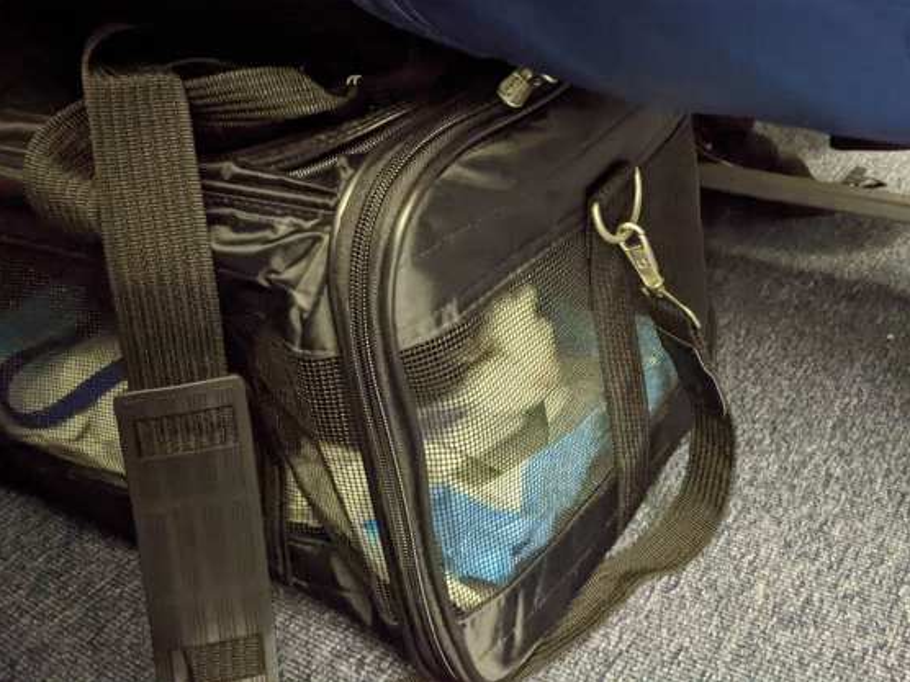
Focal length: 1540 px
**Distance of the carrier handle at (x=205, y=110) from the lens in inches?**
It's roughly 30.7 inches from the lens.

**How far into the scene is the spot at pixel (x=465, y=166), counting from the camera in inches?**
Roughly 31.0 inches.

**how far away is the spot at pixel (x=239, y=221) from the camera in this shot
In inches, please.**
That's 30.5 inches.

